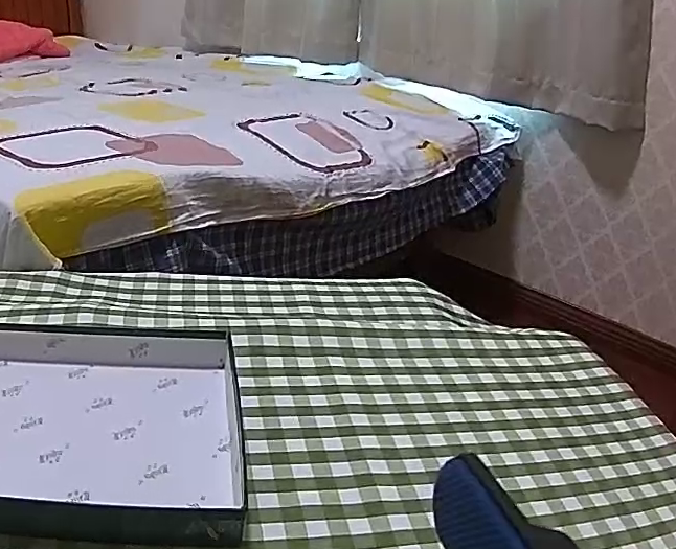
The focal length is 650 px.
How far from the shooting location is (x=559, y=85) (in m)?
1.641

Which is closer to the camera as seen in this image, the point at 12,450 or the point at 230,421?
the point at 12,450

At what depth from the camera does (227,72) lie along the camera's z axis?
1880 mm

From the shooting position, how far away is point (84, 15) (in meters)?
2.799

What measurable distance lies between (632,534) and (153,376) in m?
0.413

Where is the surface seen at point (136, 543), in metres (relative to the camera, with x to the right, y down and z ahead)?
(-0.117, 0.166, 0.355)

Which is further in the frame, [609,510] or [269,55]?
[269,55]

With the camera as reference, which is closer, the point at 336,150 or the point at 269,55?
the point at 336,150

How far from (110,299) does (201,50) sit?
6.183 ft

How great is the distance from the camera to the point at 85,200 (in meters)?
0.746

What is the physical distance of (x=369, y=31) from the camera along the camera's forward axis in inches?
75.61

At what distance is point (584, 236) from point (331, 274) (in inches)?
35.51

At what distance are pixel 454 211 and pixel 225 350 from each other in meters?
1.150

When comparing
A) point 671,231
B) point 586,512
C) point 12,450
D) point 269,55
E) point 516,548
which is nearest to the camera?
point 516,548

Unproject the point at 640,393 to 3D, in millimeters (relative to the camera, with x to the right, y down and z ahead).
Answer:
(850, 308, 1604)

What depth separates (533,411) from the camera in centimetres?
56.0

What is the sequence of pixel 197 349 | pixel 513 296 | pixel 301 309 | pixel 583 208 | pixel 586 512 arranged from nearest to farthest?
1. pixel 586 512
2. pixel 197 349
3. pixel 301 309
4. pixel 583 208
5. pixel 513 296

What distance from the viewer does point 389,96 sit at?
1762mm

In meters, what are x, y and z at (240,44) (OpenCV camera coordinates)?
(-0.324, -0.833, 2.203)

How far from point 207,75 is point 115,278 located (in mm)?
1261

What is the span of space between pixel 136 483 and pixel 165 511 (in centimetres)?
6.8

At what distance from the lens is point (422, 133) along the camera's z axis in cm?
152.5

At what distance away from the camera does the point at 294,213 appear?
3.527 feet
